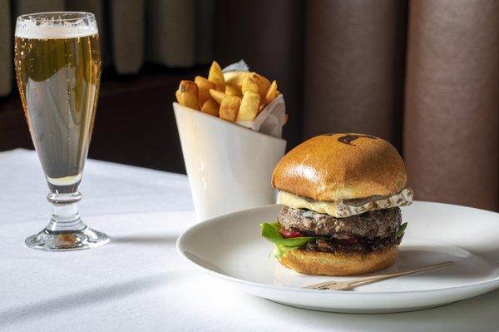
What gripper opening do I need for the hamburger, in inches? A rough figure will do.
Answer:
4in wide.
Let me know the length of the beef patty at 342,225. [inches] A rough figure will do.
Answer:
I'd put the beef patty at 342,225 at 4in.
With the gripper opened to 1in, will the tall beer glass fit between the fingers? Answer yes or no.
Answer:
No.
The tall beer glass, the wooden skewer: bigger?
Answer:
The tall beer glass, I'd say.
